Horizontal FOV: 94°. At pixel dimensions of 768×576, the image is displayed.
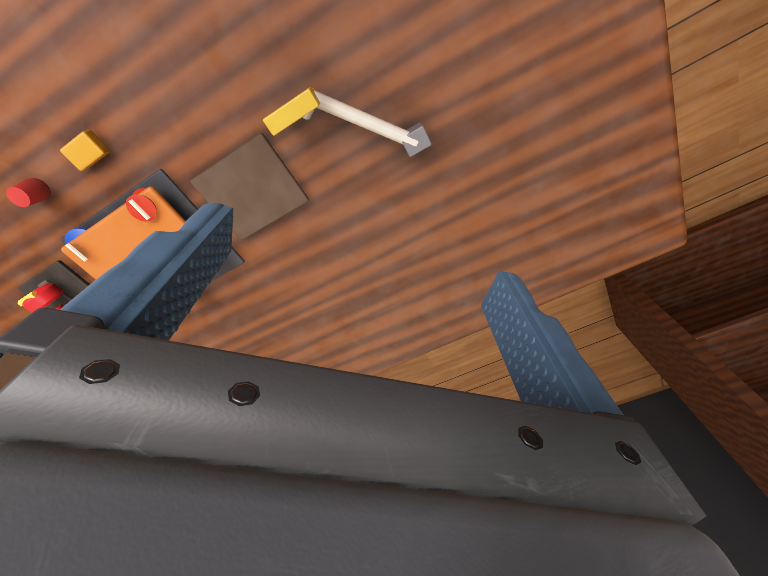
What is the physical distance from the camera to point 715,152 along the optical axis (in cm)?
126.4

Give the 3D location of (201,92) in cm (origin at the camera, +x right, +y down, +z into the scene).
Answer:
(-21.3, -22.8, 42.1)

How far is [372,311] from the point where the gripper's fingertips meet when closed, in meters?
0.46

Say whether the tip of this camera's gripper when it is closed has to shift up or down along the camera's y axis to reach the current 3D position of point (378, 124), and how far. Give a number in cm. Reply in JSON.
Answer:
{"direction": "up", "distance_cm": 17.5}

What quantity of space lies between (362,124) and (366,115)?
0.01 meters

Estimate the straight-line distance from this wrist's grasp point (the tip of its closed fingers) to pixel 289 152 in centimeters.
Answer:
36.6

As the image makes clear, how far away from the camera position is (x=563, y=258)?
1.831 ft

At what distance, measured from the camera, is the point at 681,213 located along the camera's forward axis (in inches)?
20.58

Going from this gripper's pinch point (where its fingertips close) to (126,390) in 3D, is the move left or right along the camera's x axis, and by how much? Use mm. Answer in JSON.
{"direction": "left", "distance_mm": 31}

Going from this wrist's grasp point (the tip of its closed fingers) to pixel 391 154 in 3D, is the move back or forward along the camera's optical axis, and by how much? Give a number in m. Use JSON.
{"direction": "forward", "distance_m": 0.313}

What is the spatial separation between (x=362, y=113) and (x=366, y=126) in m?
0.01

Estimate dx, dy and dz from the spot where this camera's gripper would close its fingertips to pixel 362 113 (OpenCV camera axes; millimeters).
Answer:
(-18, -186, 256)

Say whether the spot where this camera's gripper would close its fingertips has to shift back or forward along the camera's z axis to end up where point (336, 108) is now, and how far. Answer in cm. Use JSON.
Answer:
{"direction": "forward", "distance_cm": 25.0}

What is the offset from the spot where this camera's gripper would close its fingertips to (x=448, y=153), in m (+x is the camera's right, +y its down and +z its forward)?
(0.090, -0.162, 0.314)

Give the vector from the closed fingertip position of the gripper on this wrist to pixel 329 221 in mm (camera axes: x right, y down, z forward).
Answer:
(-71, -83, 361)

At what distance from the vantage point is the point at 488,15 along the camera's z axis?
0.39 m

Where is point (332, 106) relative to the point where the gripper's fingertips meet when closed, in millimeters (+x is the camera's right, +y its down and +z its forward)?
(-51, -190, 248)

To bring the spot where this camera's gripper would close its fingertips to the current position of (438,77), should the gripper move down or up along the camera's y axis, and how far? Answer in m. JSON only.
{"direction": "up", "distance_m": 0.233}

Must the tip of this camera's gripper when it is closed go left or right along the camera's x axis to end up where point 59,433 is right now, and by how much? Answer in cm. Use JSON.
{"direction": "left", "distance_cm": 3.4}

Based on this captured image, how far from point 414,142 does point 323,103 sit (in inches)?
4.36
